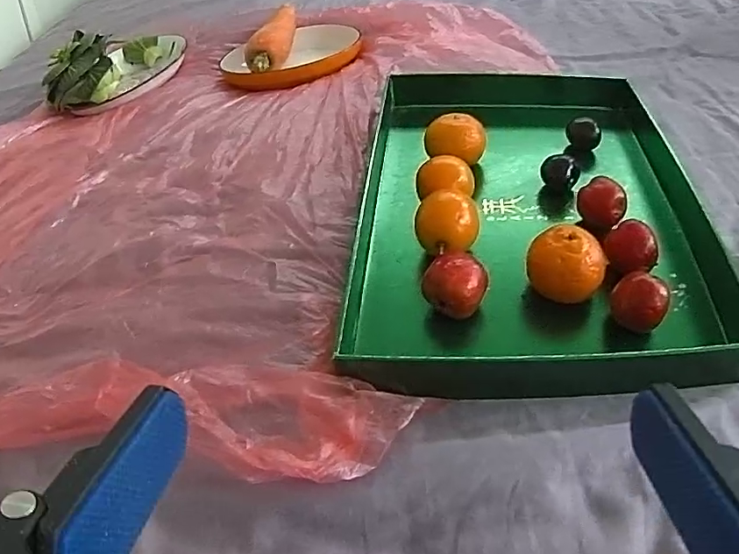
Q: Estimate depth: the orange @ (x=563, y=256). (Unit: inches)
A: 11.0 in
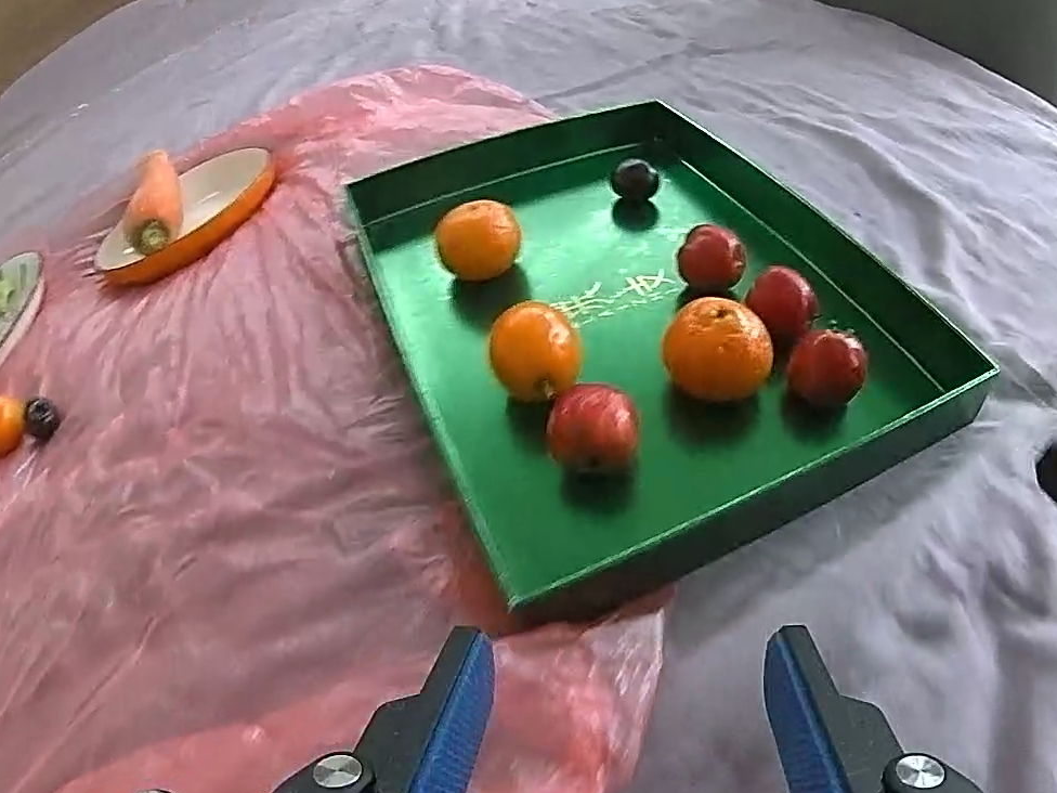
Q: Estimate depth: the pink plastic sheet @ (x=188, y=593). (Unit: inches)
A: 8.9 in
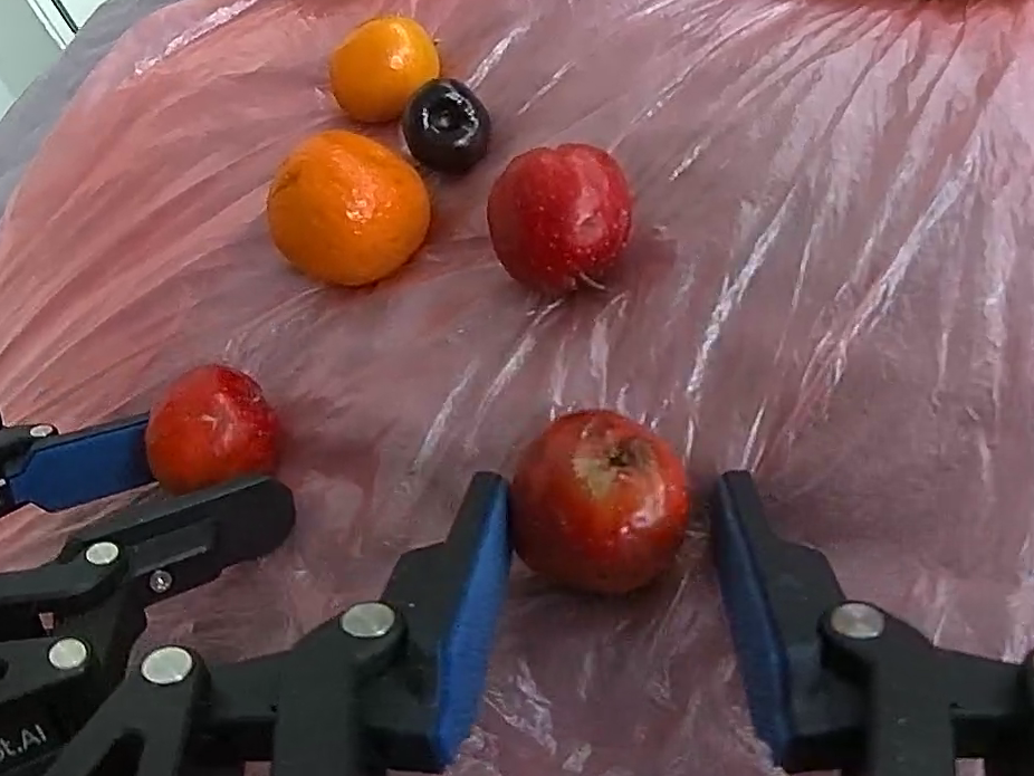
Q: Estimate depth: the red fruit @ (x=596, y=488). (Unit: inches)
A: 4.1 in
